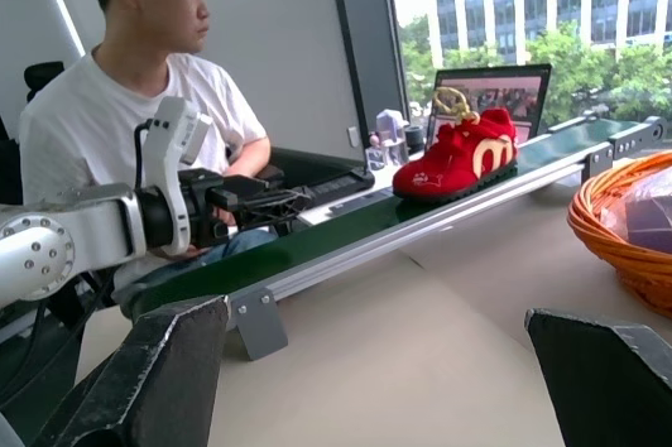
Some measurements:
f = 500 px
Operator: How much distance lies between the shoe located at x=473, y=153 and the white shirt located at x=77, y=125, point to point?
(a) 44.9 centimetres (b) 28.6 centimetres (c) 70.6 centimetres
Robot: c
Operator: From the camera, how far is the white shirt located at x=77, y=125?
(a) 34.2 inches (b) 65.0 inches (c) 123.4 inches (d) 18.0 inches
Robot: a
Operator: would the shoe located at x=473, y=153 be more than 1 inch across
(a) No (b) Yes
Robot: b
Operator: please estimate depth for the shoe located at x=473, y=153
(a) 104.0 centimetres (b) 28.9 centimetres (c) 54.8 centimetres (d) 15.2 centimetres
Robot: c
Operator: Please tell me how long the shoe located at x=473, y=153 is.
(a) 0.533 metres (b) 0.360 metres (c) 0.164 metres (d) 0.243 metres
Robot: c
